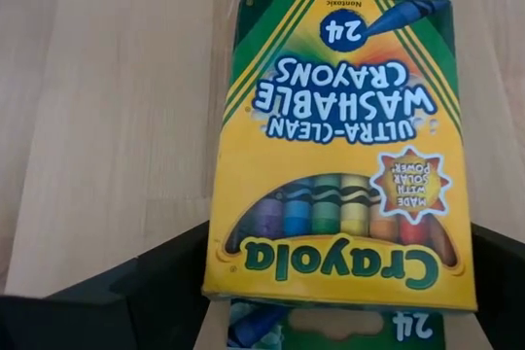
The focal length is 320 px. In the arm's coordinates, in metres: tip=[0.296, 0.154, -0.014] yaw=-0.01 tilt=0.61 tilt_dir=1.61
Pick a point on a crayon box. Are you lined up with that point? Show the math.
Crayon box: at (341, 219)
Spot straight below the gripper: (333, 230)
Gap right in the picture ~ 0.000 m
Gap up in the picture ~ 0.001 m
Picture right, in the arm's axes = (cos(yaw), sin(yaw)) = (cos(-0.01), sin(-0.01)) = (1.000, -0.010)
Picture up, in the arm's axes = (-sin(yaw), cos(yaw)) = (0.010, 1.000)
Move = gap right * picture right + gap up * picture up = 0.000 * (1.000, -0.010) + 0.001 * (0.010, 1.000) = (0.000, 0.001) m
Target = tip + move = (0.296, 0.154) + (0.000, 0.001) = (0.296, 0.155) m
Distance to move = sqrt(0.000**2 + 0.001**2) = 0.001 m
Lined up (within 0.02 m)? 0.001 < 0.02, so yes
